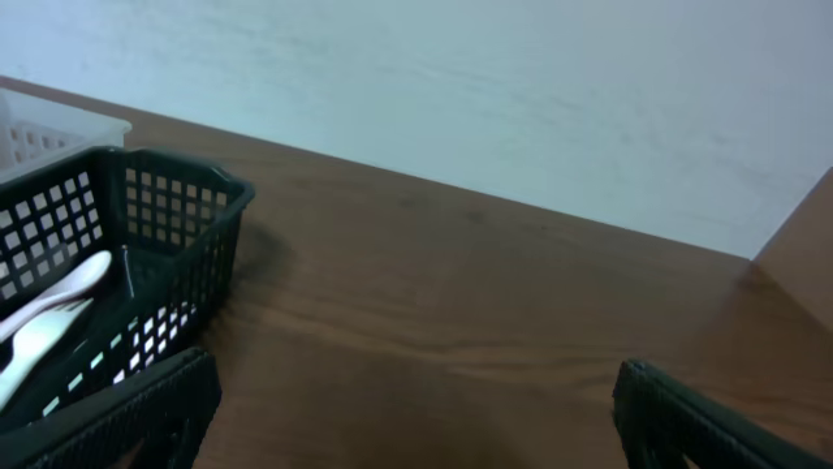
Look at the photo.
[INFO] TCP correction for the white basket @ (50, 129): left: 0.302 meters, then up: 0.005 meters
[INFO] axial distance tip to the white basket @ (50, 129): 0.276 meters
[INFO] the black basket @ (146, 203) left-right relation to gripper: left
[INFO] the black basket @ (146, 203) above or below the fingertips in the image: above
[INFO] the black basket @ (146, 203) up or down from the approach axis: down
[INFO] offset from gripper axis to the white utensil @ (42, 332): left: 0.230 meters, then down: 0.093 meters
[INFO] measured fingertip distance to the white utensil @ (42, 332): 0.283 meters
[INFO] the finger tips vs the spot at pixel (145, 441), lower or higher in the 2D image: higher
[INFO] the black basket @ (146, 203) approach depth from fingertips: 0.236 meters
